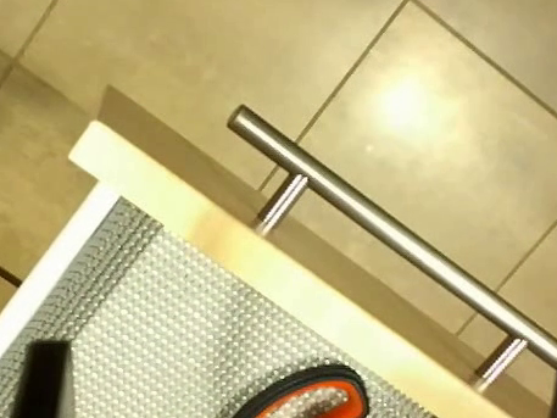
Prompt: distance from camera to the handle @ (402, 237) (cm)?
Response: ~39.8 centimetres

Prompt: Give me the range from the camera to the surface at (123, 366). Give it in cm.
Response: ~45.5 centimetres

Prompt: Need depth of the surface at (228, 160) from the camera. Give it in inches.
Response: ~46.3 inches

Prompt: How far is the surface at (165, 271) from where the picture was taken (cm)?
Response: ~44.7 centimetres

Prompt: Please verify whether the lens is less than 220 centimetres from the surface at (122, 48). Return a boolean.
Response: true

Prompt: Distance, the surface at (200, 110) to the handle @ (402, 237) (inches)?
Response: ~30.9 inches

